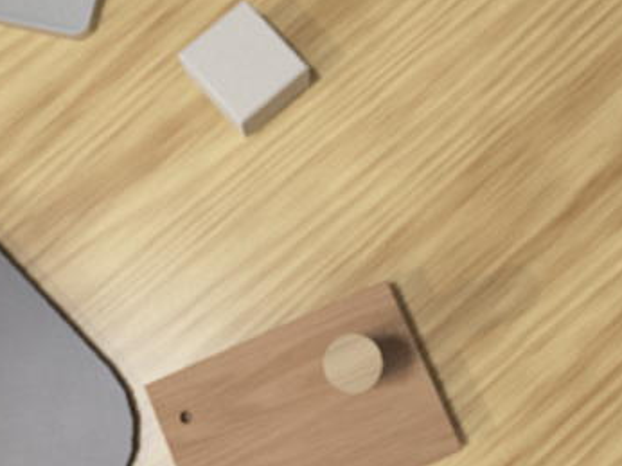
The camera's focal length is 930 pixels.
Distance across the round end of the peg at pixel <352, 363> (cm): 2.1
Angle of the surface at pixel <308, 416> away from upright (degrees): 90
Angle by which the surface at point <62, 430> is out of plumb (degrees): 90
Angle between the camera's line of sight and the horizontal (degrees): 81
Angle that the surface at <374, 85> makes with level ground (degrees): 0
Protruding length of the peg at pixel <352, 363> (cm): 6.5
